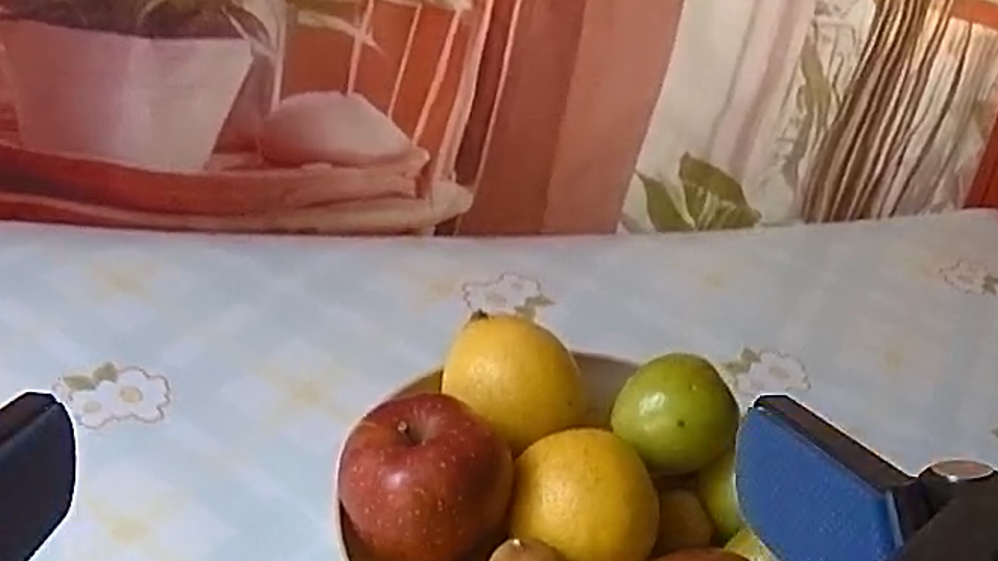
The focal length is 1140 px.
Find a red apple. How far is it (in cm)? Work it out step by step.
Location: (425, 474)
Edge pixels: (361, 421), (481, 542)
Span in pixels = √((481 - 361)² + (542 - 421)²) = 170 px
True span ≈ 5.9 cm
Distance from the camera = focal length × true span / span in pixels = 1140 × 5.9 / 170 = 39.6 cm
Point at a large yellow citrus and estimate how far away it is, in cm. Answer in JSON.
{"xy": [585, 493], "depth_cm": 37.0}
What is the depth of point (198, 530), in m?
0.40
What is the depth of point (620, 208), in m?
0.74
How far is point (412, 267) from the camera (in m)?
0.57
